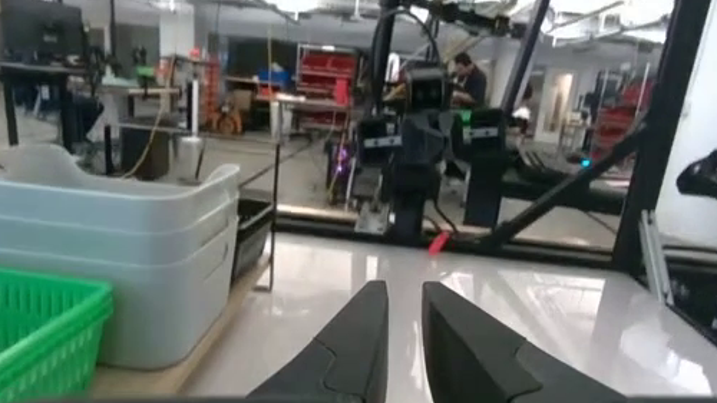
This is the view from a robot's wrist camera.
**How much farther from the camera is the surface at <614, 101> than the surface at <58, 106>? A rough figure will do.**
492 millimetres

**Which object, the surface at <222, 56> or the surface at <56, 349>, has more distance to the camera?**
The surface at <222, 56>

**Estimate the distance from the camera to the surface at <587, 297>. A rough figure will do.**
565 millimetres

**how far away is the surface at <208, 334> from the camera in this shot
A rough figure will do.**
385 millimetres

**how far the surface at <148, 235> from the surface at <587, 297>
A rough figure will do.**
504 millimetres

**The surface at <56, 349> and the surface at <208, 334>: distance? A rough figure will do.**
143 millimetres

**200 millimetres — is the surface at <148, 235> closer than that to the camera?**
No

